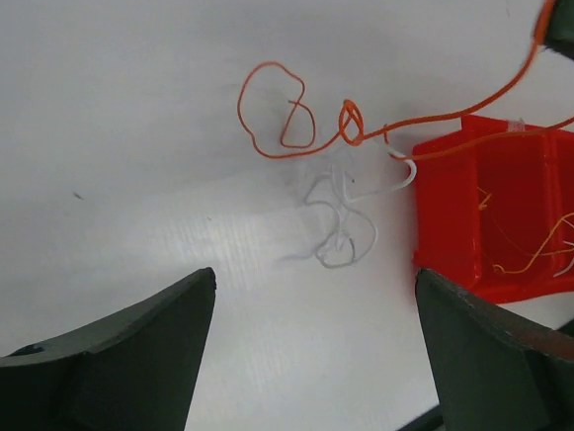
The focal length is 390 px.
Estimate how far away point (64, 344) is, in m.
0.08
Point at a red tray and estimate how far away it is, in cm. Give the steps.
Location: (554, 174)
Endpoints: (523, 137), (523, 299)
Size in pixels = 299 - 137 = 162 px
Physical size ≈ 16.8 cm
Distance from the camera = focal length · physical size / size in pixels = 390 · 16.8 / 162 = 40.4 cm
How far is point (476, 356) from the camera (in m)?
0.09
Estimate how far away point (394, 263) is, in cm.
38.1
